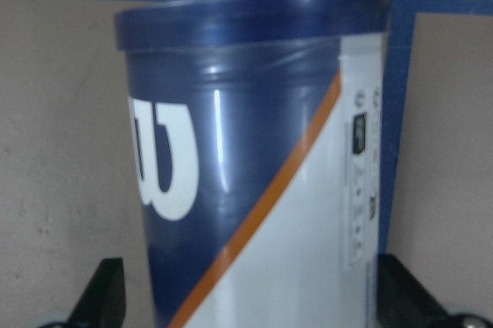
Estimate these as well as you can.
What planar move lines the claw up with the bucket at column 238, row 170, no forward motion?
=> left by 6 millimetres / up by 53 millimetres
